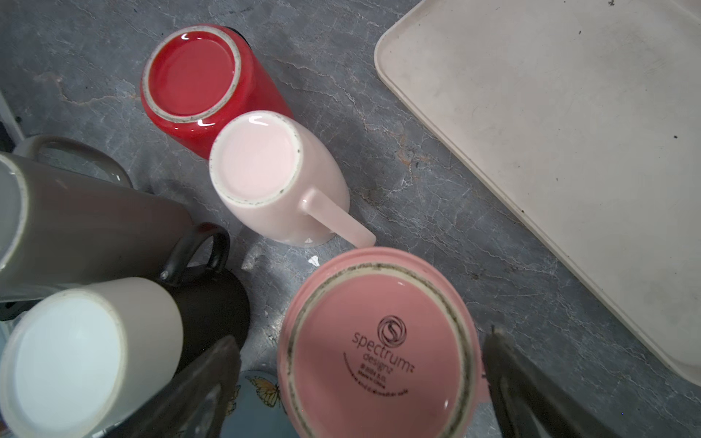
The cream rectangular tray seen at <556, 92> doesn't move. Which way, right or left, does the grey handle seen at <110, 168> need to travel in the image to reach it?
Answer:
right
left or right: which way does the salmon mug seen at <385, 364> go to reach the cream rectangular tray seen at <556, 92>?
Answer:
right
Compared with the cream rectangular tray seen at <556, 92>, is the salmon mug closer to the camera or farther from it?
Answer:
closer
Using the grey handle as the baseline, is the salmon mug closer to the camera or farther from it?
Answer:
closer
